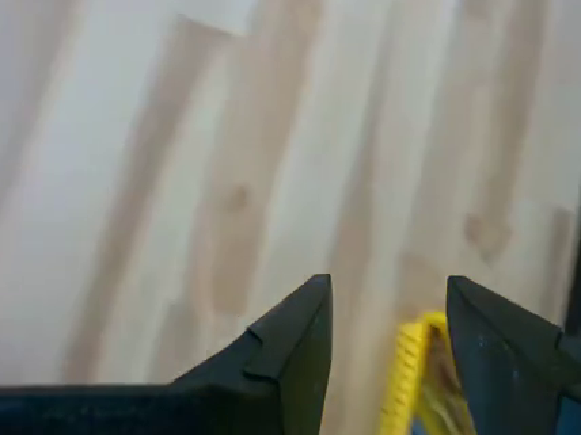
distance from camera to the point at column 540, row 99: 312 mm
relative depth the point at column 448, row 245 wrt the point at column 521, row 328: 224 mm
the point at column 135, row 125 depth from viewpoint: 267 mm
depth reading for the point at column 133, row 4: 269 mm
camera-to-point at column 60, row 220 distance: 259 mm
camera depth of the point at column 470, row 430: 283 mm
